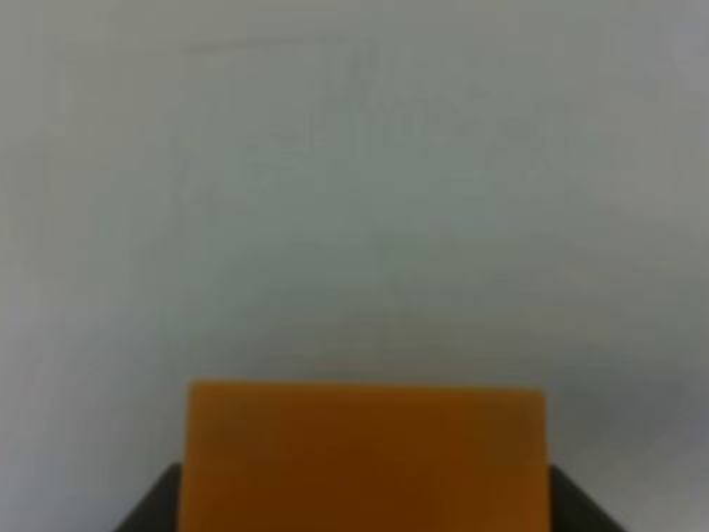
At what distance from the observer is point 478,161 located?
0.444 ft

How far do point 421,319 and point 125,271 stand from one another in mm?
48

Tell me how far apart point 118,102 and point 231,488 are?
0.076 metres

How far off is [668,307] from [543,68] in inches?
1.62

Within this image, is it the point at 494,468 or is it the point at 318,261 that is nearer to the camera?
the point at 494,468

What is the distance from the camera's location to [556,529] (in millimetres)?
97

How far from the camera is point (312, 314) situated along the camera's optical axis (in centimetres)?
13.4

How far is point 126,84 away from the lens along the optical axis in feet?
0.474

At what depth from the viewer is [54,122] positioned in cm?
14.5

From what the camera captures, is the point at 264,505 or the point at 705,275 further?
the point at 705,275

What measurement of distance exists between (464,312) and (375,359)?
0.050ft

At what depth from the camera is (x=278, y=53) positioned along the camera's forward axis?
0.467ft

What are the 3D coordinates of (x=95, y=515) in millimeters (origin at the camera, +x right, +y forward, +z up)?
(-40, 132, -38)

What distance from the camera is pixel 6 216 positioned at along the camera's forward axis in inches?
5.62

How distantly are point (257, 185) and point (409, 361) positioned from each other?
0.037m

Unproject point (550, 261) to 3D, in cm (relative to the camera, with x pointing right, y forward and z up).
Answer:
(3.0, 13.1, 0.1)

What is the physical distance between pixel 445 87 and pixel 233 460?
0.234 ft

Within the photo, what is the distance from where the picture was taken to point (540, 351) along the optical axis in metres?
0.129

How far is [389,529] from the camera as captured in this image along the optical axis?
93mm

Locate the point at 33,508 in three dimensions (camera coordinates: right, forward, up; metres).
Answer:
(-0.050, 0.133, -0.038)
